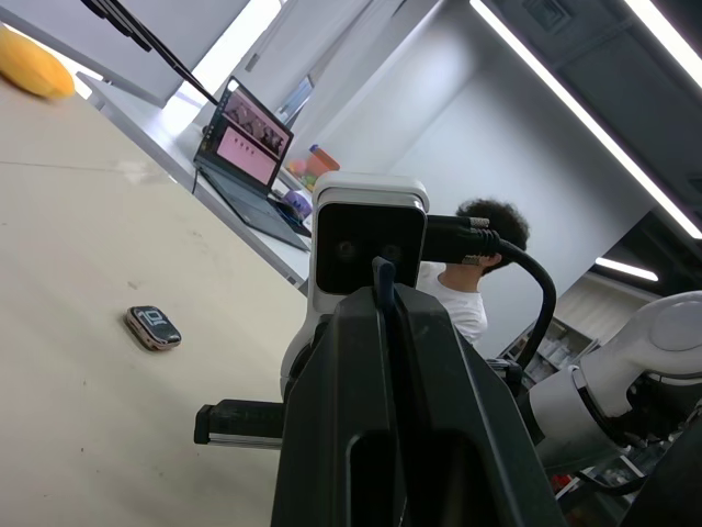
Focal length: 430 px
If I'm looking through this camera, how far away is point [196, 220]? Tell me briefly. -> The depth is 56.4 centimeters.
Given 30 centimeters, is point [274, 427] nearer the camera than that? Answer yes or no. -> yes
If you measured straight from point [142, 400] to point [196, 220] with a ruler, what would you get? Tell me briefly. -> ~34.7 centimeters
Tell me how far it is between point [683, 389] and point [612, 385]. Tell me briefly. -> The distance is about 3.7 centimeters.
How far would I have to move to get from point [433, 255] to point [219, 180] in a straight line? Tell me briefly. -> It's about 100.5 centimeters.
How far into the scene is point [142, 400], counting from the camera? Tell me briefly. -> It's roughly 25.3 centimeters from the lens.
